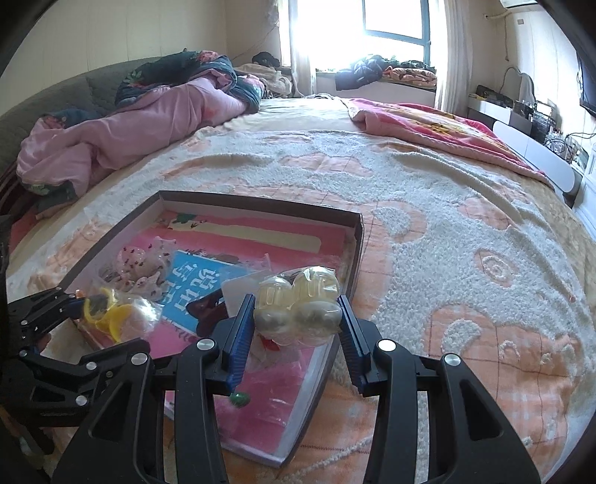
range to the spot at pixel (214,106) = 726 millimeters
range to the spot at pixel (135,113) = 526 millimeters
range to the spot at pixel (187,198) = 295 millimeters
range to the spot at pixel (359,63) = 1883 millimeters
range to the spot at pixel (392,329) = 165 millimeters
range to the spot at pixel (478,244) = 227 millimeters
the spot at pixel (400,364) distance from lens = 63 millimeters
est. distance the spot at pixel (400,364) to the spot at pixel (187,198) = 318 millimeters
